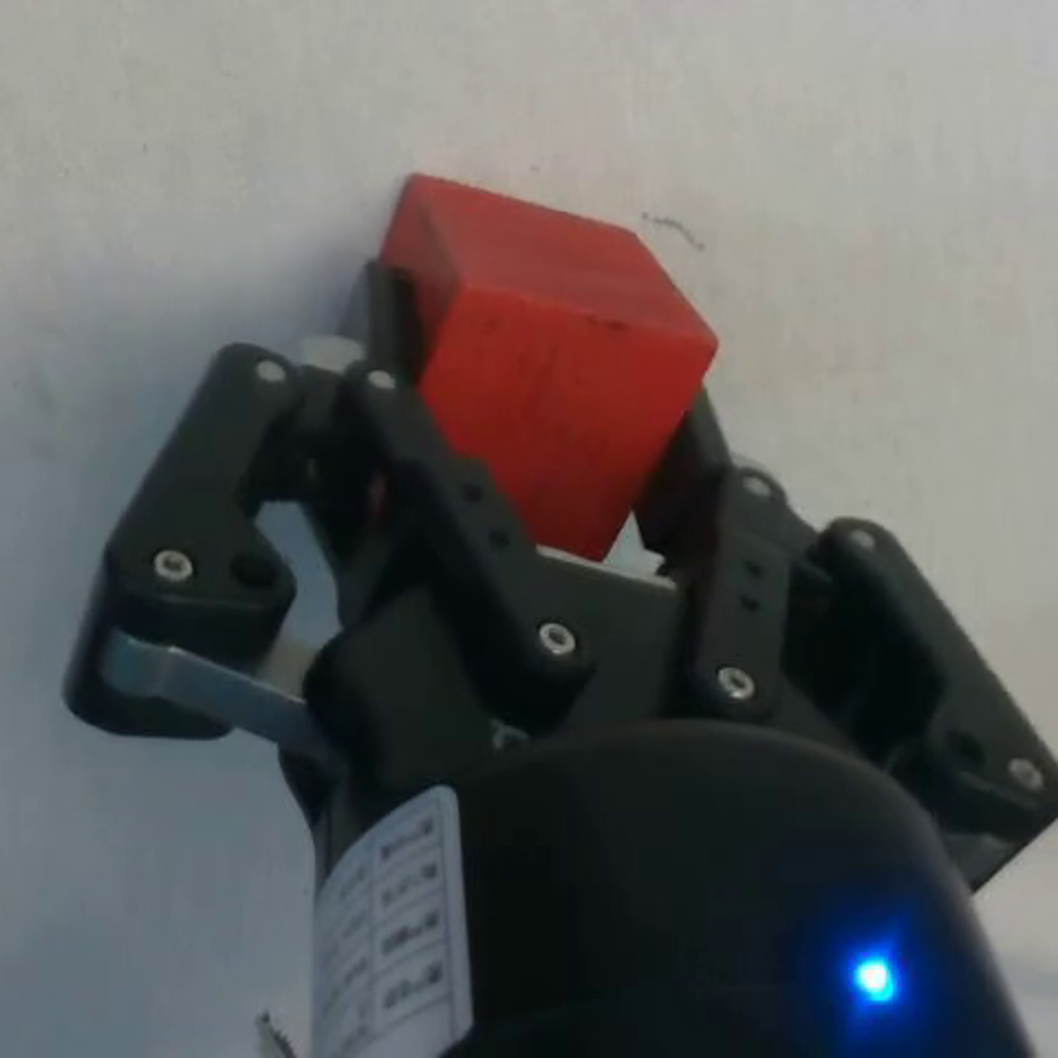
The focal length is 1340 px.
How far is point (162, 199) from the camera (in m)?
0.246
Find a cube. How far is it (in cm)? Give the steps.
Pixel: (554, 364)
Opposite edges: (416, 293), (672, 436)
Size in the image = √((672 − 416)² + (436 − 293)²) = 293 px
True size ≈ 4.9 cm
Distance = focal length × true size / size in the image = 1340 × 4.9 / 293 = 22.4 cm
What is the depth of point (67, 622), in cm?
30.0
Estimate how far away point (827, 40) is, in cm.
25.1
